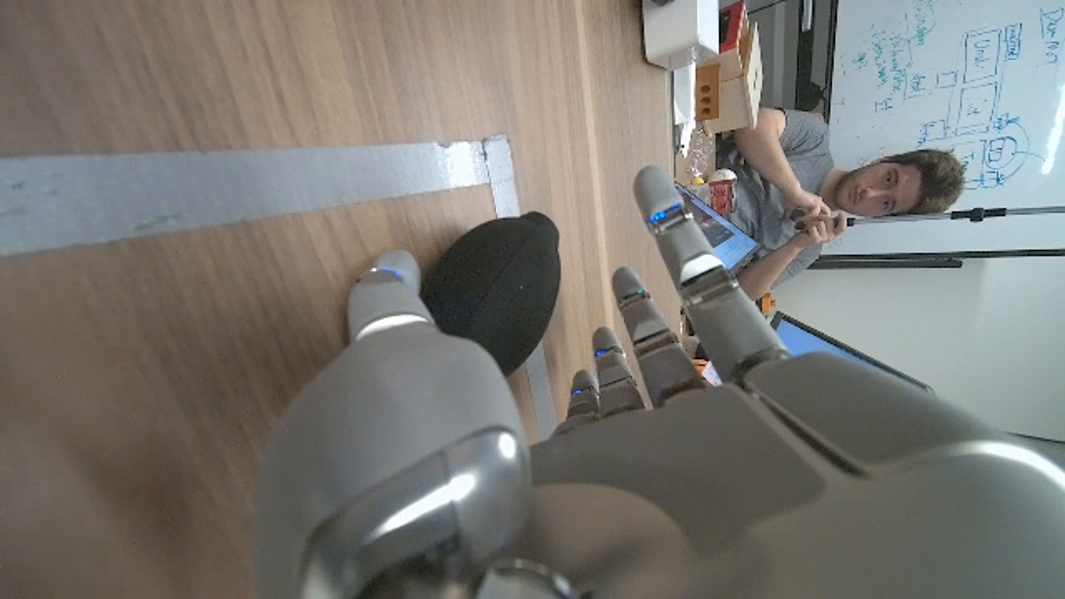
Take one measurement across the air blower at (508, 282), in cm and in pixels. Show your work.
Physical span: about 4.8 cm
Endpoints: (452, 244), (552, 313)
Span in pixels = sqrt((552 - 452)^2 + (313 - 244)^2) = 121 px
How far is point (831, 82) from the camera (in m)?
1.378
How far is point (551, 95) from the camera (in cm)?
22.4
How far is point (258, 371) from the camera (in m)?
0.116
